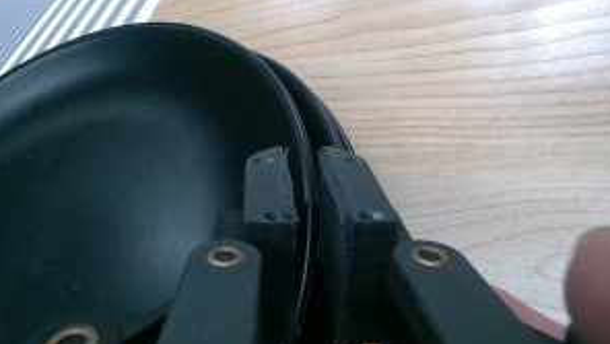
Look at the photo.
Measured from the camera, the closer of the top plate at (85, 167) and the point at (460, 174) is the point at (460, 174).
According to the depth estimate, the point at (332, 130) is 5 inches from the camera.
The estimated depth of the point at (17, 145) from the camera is 8 inches.
